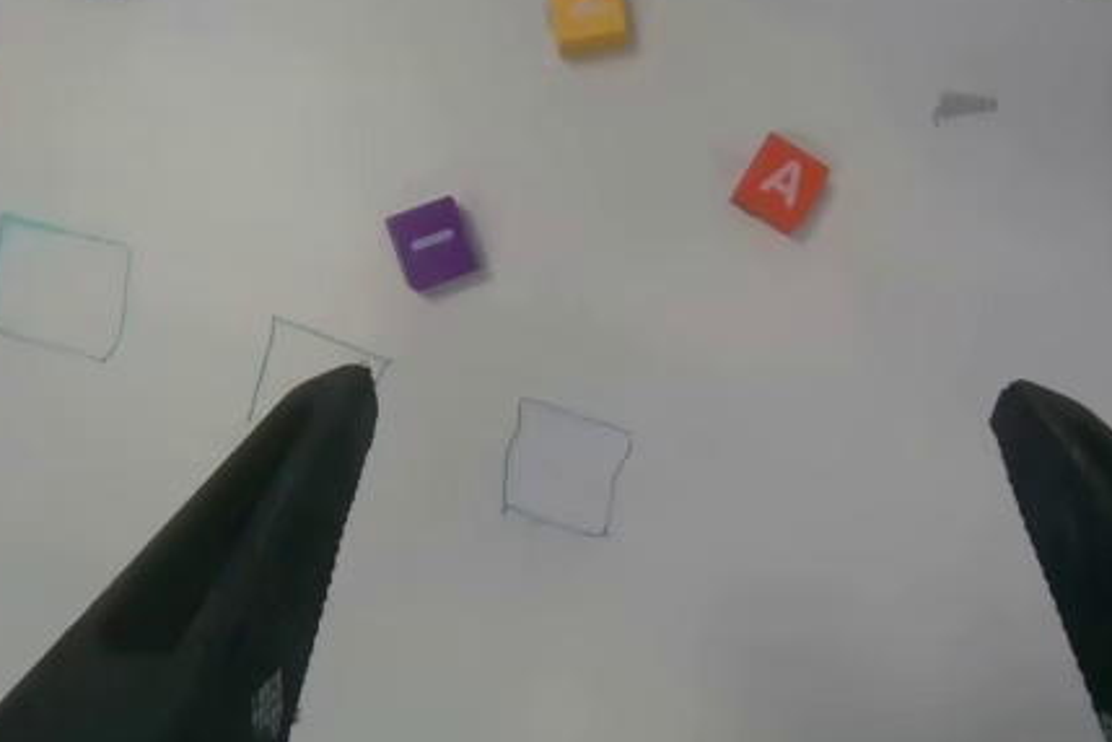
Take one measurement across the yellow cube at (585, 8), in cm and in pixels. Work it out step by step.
Actual size ≈ 3.1 cm
Edge pixels: (550, 16), (624, 1)
Apparent size = √((624 − 550)² + (16 − 1)²) = 76 px
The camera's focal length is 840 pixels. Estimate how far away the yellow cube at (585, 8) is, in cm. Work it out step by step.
Distance = focal length × actual size ÷ apparent size = 840 × 3.1 ÷ 76 = 34.3 cm
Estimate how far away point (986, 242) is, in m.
0.37
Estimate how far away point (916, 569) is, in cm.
36.7
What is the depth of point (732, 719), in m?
0.37
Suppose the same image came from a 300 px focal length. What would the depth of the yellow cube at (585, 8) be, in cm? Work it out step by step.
Distance = focal length × actual size ÷ apparent size = 300 × 3.1 ÷ 76 = 12.2 cm
